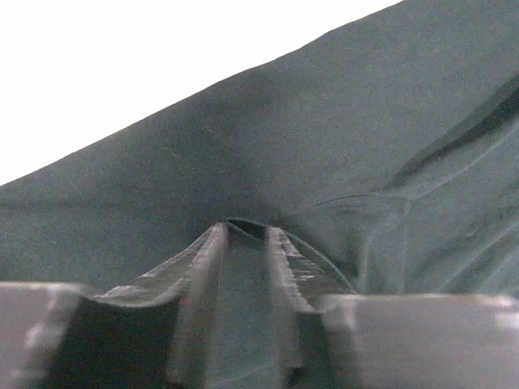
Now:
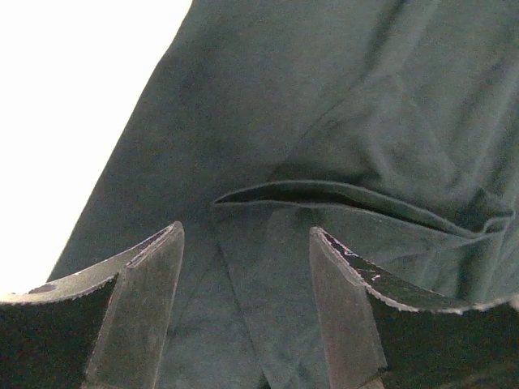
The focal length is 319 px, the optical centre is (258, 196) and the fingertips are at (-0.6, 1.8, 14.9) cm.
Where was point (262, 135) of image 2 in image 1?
[288, 184]
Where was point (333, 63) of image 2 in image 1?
[372, 163]
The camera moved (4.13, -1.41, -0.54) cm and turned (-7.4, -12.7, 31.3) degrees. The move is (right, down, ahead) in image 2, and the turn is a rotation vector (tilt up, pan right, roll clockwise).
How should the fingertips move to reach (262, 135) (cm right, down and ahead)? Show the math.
In image 1: (288, 184)
Lens distortion: small
Corrected for the turn = (288, 184) rotated by (7.4, 12.7, -31.3) degrees = (337, 108)
Shift in x = 337 - 262 = 75 px
Pixels from centre = 337 - 258 = 79 px
Depth = (focal length · move right - pixels from centre · move ahead) / shift = (319 · 4.13 - 79 · (-0.54)) / 75 = (1317.47 - (-42.66)) / 75 = 1360.13 / 75 = 18.1 cm
Right of the camera = (x - centre x) · depth / focal length = (262 - 258) · 18.1 / 319 = 0.2 cm
Down from the camera = (y - centre y) · depth / focal length = (135 - 196) · 18.1 / 319 = -3.5 cm
Offset = (right, down, depth) - fingertips = (0.2, -3.5, 18.1) - (-0.6, 1.8, 14.9) = (0.8, -5.3, 3.2) cm
Between the fingers? no
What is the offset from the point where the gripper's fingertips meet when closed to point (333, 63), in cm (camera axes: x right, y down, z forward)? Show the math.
In image 1: (372, 163)
Lens distortion: small
Corrected for the turn = (372, 163) rotated by (7.4, 12.7, -31.3) degrees = (410, 33)
Shift in x = 410 - 333 = 77 px
Pixels from centre = 410 - 258 = 152 px
Depth = (focal length · move right - pixels from centre · move ahead) / shift = (319 · 4.13 - 152 · (-0.54)) / 77 = (1317.47 - (-82.08)) / 77 = 1399.55 / 77 = 18.2 cm
Right of the camera = (x - centre x) · depth / focal length = (333 - 258) · 18.2 / 319 = 4.3 cm
Down from the camera = (y - centre y) · depth / focal length = (63 - 196) · 18.2 / 319 = -7.6 cm
Offset = (right, down, depth) - fingertips = (4.3, -7.6, 18.2) - (-0.6, 1.8, 14.9) = (4.9, -9.4, 3.3) cm
Between the fingers? no
